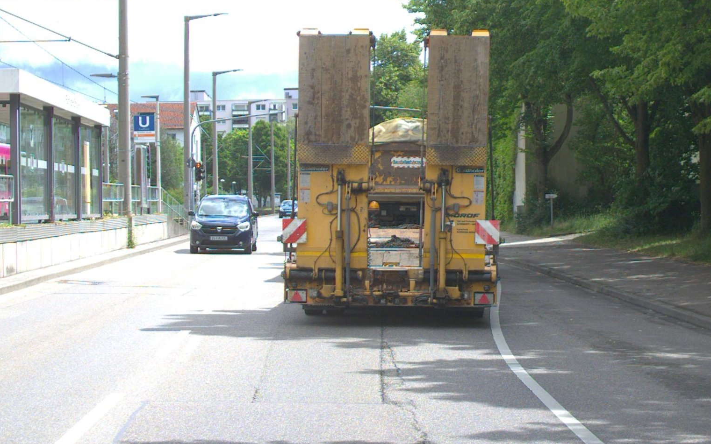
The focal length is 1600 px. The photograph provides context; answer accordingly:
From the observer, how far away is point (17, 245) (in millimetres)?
27186

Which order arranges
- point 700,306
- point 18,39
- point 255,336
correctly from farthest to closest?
point 18,39
point 700,306
point 255,336

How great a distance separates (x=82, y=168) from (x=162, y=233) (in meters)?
14.2

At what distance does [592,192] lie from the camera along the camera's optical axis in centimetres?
6144

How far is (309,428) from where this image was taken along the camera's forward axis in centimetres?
1051

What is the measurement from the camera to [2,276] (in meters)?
25.9

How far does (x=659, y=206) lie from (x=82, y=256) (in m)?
18.2

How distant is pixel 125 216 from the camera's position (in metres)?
40.4

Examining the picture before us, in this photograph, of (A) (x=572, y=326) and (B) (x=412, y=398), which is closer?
(B) (x=412, y=398)

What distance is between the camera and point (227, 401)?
472 inches

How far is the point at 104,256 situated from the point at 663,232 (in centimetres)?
1755

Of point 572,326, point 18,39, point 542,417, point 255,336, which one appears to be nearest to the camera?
point 542,417

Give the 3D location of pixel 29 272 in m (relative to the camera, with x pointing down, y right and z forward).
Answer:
(0.87, -5.67, 27.93)

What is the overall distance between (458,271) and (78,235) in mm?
16606

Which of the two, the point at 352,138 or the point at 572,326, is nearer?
the point at 352,138

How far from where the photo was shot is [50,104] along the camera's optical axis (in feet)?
107

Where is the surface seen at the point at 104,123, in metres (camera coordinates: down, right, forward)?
(-2.45, -6.27, 39.99)

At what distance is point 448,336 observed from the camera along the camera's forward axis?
17865 millimetres

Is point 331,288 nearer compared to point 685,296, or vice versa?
point 331,288

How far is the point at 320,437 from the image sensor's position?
1029 cm

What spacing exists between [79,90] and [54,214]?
322 centimetres

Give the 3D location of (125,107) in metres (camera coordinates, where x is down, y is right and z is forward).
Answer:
(-2.85, -5.76, 40.20)

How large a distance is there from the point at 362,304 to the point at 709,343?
3933mm
